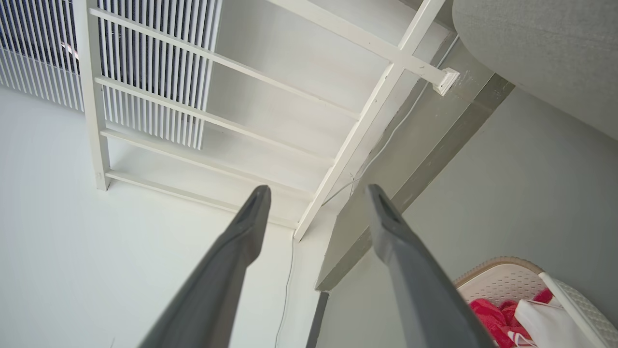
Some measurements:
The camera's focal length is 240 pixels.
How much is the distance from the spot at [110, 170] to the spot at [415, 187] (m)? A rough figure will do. Best guess: 1.12 m.
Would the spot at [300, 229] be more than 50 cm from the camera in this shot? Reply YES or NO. YES
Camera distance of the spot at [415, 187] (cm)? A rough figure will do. Around 72 cm.
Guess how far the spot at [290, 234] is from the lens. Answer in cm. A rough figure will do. It's about 108 cm away.
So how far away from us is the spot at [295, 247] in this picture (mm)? 1084 mm or so.
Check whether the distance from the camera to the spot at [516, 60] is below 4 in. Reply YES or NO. NO
